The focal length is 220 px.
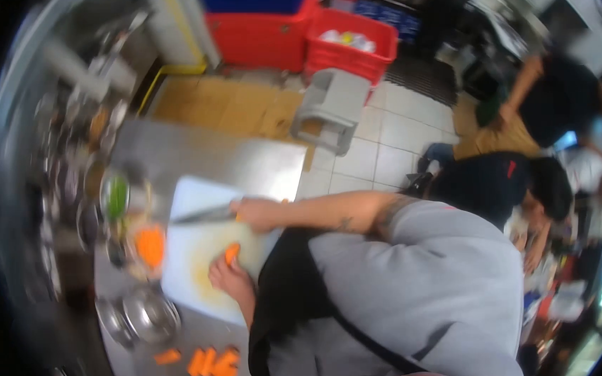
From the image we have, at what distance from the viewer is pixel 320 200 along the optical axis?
1.341ft

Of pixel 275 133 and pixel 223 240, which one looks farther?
pixel 275 133

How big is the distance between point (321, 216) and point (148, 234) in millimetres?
550

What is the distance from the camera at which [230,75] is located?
4.869 feet

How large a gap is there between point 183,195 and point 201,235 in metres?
0.127

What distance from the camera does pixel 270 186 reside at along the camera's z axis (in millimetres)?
624

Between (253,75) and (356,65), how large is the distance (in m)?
0.855

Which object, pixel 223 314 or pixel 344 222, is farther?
pixel 223 314

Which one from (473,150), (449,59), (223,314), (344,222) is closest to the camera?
(344,222)

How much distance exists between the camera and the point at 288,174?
2.070 ft

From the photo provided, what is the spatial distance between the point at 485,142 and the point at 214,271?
50.25 inches

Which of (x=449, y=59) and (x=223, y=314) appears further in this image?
(x=449, y=59)

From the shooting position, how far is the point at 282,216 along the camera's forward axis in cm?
45.5

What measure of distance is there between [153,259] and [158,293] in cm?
11.3

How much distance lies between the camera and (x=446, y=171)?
3.109ft

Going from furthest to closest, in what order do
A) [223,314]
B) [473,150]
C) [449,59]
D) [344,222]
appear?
[449,59] → [473,150] → [223,314] → [344,222]

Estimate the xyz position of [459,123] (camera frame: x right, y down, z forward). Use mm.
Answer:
(1357, -551, 1457)

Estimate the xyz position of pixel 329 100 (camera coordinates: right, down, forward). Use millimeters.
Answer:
(154, -488, 1139)

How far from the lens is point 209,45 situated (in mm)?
1200

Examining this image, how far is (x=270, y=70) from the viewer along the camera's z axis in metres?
1.365

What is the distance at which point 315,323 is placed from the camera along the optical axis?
225 millimetres

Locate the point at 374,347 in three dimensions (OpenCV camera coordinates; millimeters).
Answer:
(60, 141, 145)

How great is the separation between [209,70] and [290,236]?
5.129 ft
